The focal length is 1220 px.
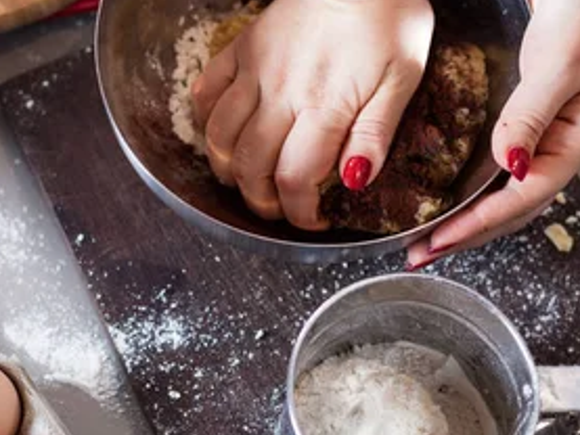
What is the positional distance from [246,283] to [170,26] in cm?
22

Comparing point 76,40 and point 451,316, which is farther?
point 76,40

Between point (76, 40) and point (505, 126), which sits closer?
point (505, 126)

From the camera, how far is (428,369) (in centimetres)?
85

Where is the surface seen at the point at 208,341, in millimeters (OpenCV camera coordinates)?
(-60, 92, 908)

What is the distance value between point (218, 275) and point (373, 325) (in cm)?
14

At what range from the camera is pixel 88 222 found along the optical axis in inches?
36.9

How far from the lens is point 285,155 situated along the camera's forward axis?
2.86ft

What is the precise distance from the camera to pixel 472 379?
2.79ft

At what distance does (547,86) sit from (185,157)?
0.28 m

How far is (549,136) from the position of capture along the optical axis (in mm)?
891

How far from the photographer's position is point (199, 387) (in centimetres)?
89

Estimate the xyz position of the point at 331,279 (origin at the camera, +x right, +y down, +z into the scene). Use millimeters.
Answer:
(32, 47, 932)

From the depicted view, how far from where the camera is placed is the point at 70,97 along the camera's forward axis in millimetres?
976

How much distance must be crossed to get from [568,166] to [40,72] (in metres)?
0.42

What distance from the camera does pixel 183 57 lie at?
3.19 ft

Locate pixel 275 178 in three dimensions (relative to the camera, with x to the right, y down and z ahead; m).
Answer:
(-0.01, -0.03, 0.88)

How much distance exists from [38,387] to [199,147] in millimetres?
216

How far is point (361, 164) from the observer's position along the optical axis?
34.0 inches

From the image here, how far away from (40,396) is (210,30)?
0.33m
